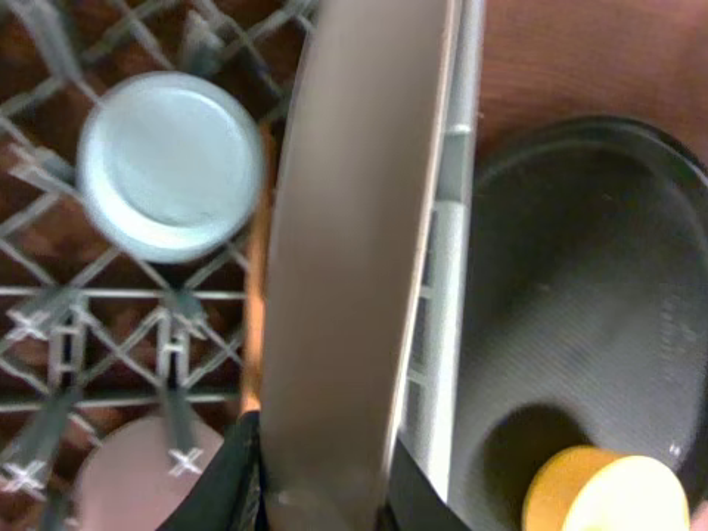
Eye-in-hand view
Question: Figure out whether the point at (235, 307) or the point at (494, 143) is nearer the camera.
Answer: The point at (235, 307).

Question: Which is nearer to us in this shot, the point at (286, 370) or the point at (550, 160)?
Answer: The point at (286, 370).

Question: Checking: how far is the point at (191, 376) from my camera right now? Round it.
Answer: 25 centimetres.

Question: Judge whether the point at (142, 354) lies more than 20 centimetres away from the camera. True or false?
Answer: True.

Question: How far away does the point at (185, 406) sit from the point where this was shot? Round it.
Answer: 23 centimetres.

